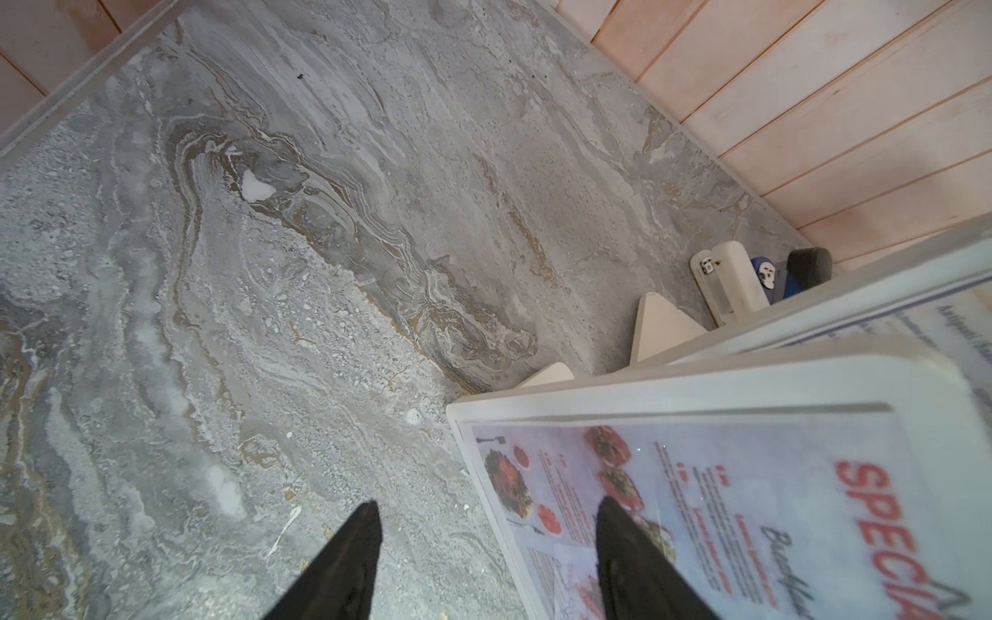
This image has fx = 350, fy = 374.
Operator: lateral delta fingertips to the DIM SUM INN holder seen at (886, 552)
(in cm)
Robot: right by 8.2 cm
